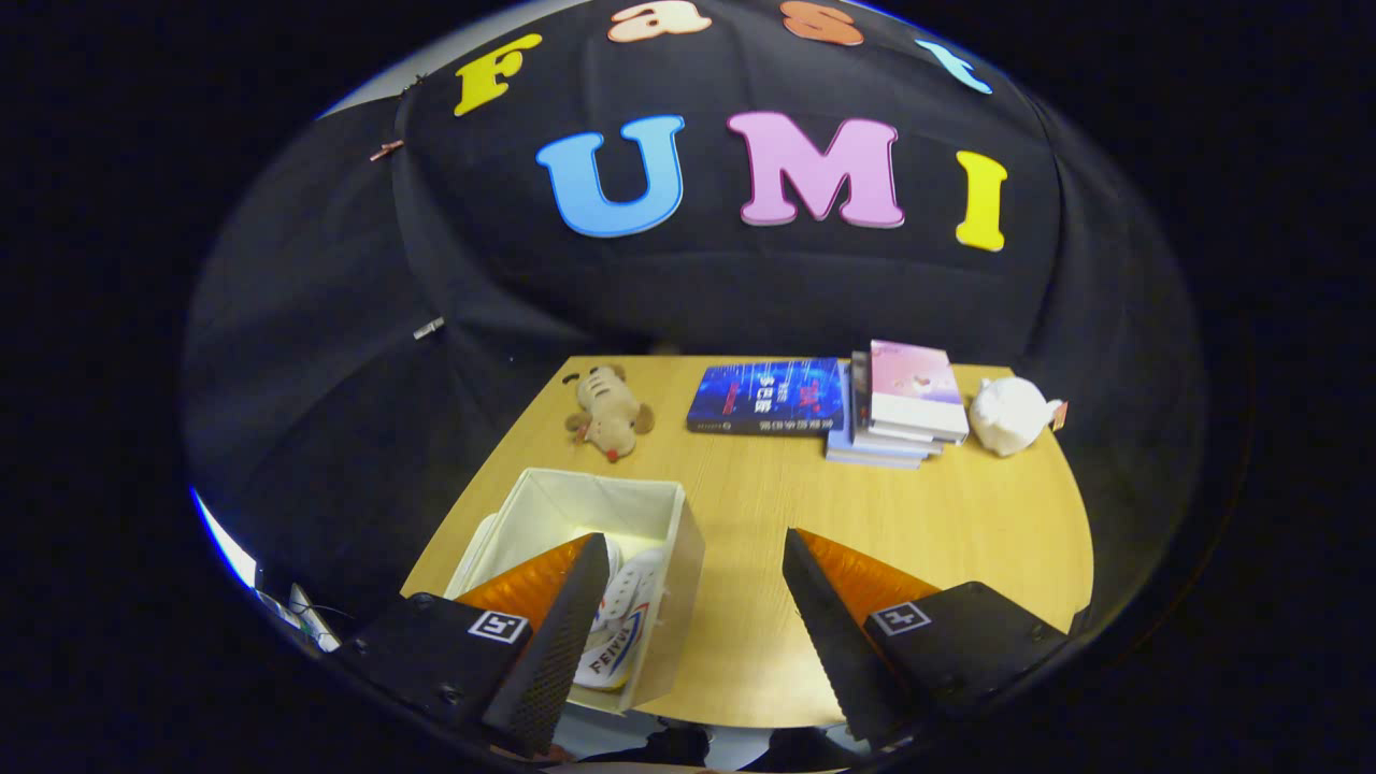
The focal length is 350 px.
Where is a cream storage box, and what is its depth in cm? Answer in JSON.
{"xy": [656, 511], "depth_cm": 38.5}
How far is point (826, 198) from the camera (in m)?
0.588
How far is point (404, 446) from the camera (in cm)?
74.0
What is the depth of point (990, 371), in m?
0.683
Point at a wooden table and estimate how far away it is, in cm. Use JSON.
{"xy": [914, 538], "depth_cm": 39.7}
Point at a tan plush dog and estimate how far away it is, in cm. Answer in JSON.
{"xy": [607, 414], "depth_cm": 63.4}
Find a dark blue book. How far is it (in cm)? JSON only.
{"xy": [765, 398], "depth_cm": 62.1}
